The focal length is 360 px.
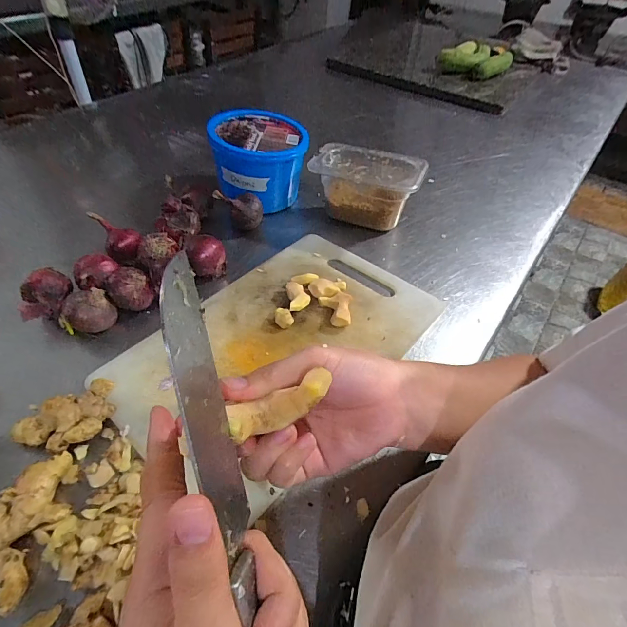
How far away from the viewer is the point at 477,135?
946 mm

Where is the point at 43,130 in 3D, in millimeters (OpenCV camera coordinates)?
(-882, -594, 1161)

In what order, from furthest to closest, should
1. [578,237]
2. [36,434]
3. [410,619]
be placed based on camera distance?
1. [578,237]
2. [36,434]
3. [410,619]

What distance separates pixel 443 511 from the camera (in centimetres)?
18.5

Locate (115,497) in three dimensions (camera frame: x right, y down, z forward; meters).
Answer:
(-0.182, 0.169, 0.312)

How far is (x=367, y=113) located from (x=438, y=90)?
303 millimetres

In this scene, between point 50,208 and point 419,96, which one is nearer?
point 419,96

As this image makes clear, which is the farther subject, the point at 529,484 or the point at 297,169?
the point at 297,169

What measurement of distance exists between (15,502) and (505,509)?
14.49 inches

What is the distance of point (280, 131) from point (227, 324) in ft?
1.266

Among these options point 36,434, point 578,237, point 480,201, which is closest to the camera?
point 36,434

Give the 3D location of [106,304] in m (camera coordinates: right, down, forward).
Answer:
(-0.257, -0.011, 0.436)

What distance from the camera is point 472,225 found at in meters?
0.669

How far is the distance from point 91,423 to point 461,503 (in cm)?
34.1

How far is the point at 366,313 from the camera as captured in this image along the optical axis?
490 millimetres

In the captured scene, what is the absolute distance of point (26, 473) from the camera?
0.997ft

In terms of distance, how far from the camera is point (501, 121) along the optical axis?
1.013 meters

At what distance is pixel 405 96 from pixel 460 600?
125.8 cm

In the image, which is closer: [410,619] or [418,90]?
[410,619]

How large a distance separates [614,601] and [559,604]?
0.018m

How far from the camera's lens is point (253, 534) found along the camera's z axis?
15.4 centimetres

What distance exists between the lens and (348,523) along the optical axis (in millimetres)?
325

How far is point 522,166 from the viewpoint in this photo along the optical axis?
2.732 ft
